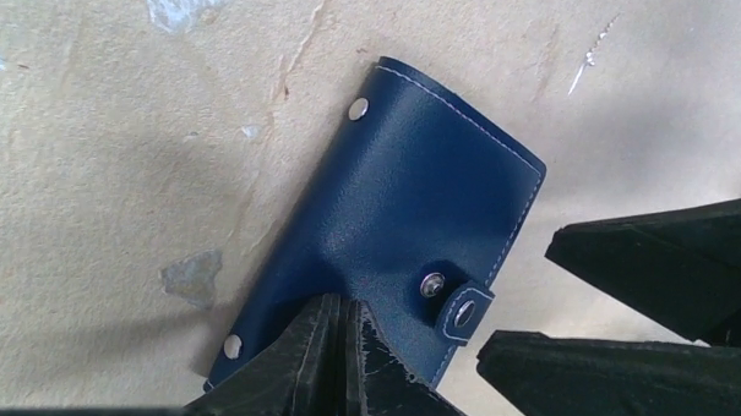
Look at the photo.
How far does the hand need to go straight ahead to be even with the card holder seen at (412, 208)?
1) 2.3cm 2) 5.0cm 3) 1.0cm
-> 1)
Looking at the image, does the card holder seen at (412, 208) sit to the right of the end effector?
1) Yes 2) No
-> 1)
